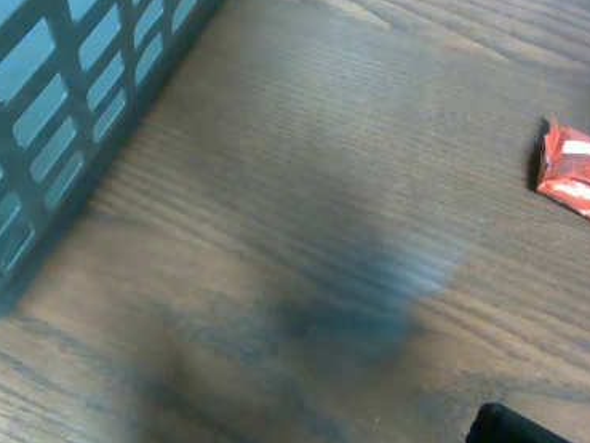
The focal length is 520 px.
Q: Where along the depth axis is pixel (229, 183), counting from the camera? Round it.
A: 26 centimetres
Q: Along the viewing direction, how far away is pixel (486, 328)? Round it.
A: 25 centimetres
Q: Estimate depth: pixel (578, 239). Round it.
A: 28 centimetres
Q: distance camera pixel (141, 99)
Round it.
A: 25 centimetres
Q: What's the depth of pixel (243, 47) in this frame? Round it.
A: 30 centimetres
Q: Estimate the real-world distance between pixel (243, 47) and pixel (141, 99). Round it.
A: 8 centimetres
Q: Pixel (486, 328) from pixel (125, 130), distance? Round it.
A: 19 centimetres
